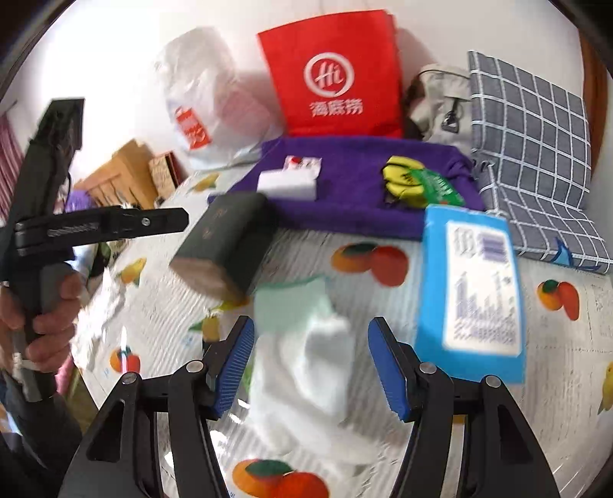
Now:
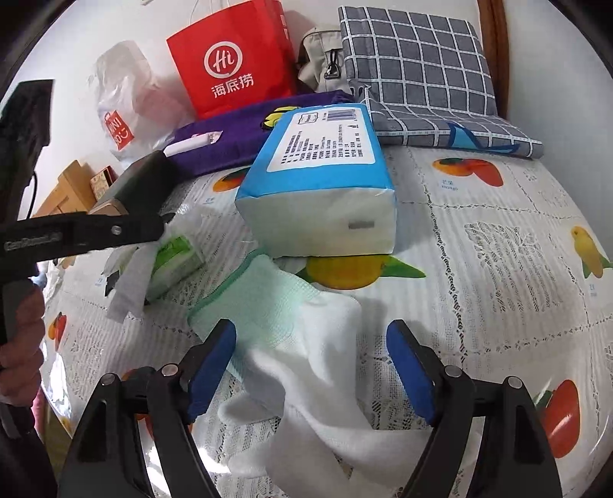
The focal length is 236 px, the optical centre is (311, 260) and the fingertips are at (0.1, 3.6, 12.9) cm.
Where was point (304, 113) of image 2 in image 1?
[458, 228]
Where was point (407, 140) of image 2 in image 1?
[522, 253]
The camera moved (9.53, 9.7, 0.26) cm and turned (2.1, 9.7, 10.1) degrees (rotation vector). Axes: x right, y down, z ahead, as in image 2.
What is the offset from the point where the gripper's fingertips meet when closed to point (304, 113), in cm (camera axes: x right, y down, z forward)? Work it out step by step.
Match in image 1: (458, 228)
Lens distortion: too large to triangulate
Depth ≈ 19.2 cm
Right of the camera ≈ -0.7 cm
Down from the camera ≈ -13.8 cm
From the fingertips = (right, down, depth) - fingertips = (-0.7, -13.8, 19.2) - (0.1, 3.6, 12.9) = (-0.8, -17.4, 6.3) cm
Would closing now pinch that exact spot? no
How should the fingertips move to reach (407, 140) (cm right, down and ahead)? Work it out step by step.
Match in image 1: (522, 253)
Lens distortion: too large to triangulate
Depth ≈ 22.6 cm
Right of the camera ≈ 10.8 cm
Down from the camera ≈ -13.6 cm
From the fingertips = (right, down, depth) - fingertips = (10.8, -13.6, 22.6) - (0.1, 3.6, 12.9) = (10.7, -17.2, 9.7) cm
Would closing now pinch that exact spot? no
